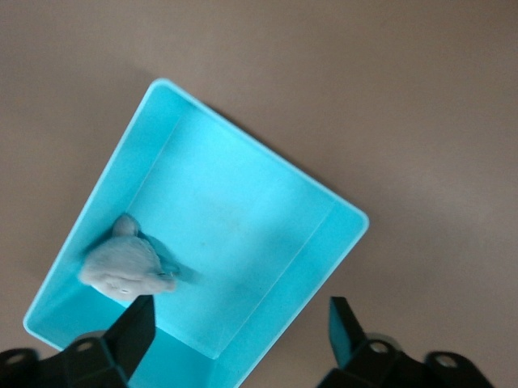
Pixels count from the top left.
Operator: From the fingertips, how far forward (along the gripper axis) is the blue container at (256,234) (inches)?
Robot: 9.8 in
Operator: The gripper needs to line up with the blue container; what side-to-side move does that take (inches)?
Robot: 0.1 in to the right
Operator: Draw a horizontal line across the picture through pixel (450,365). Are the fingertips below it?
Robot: No
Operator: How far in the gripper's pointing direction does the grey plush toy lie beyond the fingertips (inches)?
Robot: 7.3 in
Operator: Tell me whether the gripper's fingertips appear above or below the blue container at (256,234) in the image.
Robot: Below
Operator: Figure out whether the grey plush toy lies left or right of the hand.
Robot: Left
